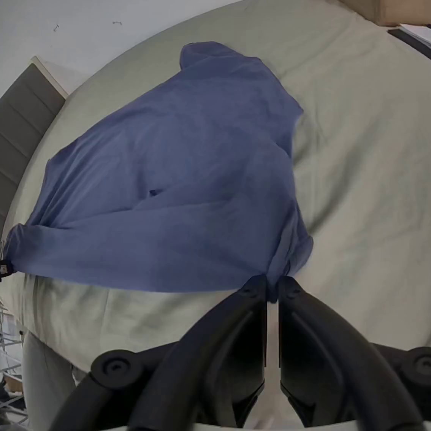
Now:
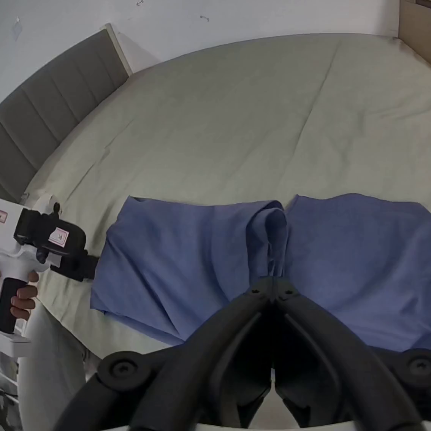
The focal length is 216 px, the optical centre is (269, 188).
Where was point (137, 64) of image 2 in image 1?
[70, 85]
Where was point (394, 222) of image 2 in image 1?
[241, 190]
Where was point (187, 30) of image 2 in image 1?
[106, 39]
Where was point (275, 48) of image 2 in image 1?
[183, 32]
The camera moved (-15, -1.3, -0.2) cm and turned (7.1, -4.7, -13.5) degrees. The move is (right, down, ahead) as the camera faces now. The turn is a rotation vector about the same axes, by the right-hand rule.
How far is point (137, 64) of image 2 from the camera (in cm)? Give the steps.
Match in image 1: (70, 85)
Lens distortion: too large to triangulate
Depth ≈ 101.1 cm
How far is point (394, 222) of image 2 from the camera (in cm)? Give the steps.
Match in image 1: (241, 190)
Lens distortion: too large to triangulate
Depth ≈ 20.9 cm
